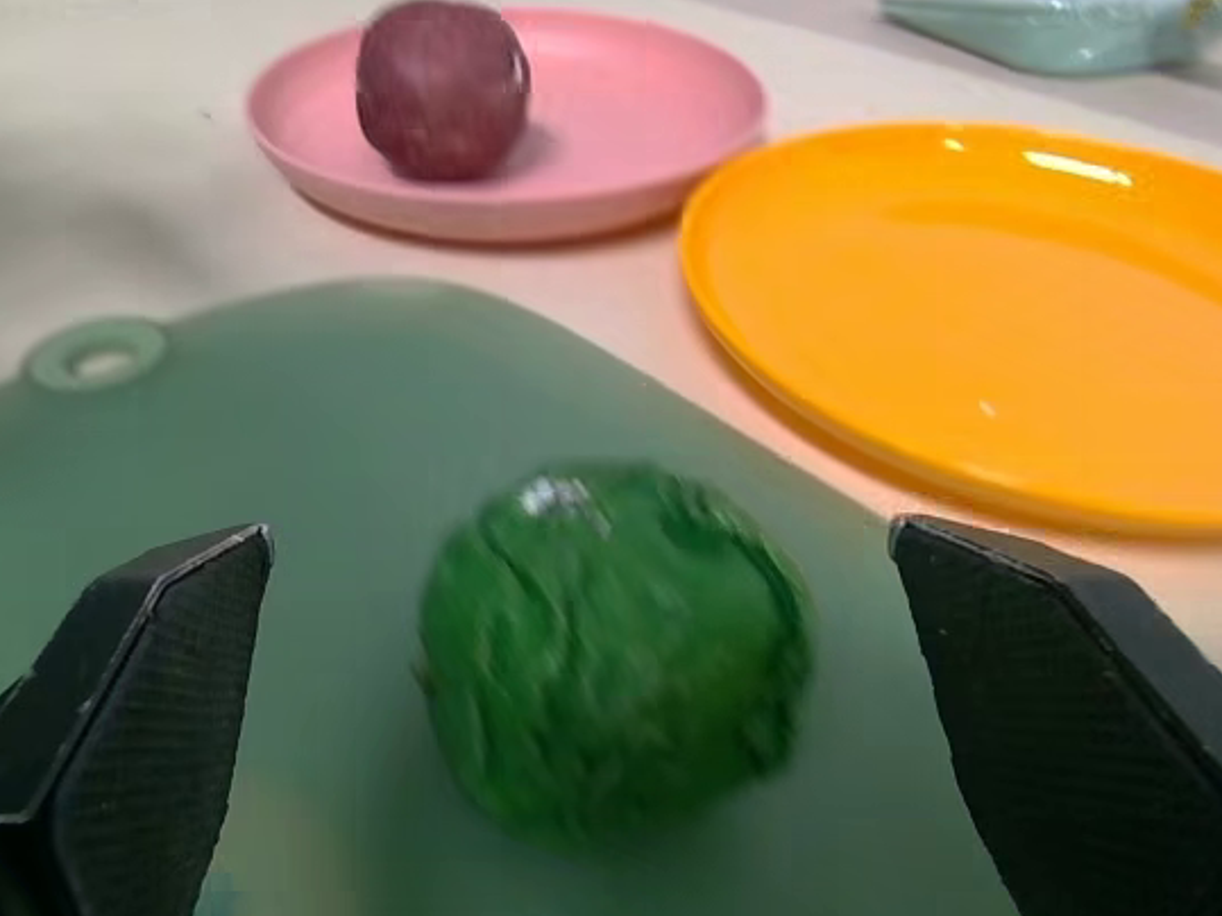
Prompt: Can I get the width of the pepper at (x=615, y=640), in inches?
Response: 2.2 in.

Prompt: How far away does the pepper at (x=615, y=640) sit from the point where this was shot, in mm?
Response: 115 mm.

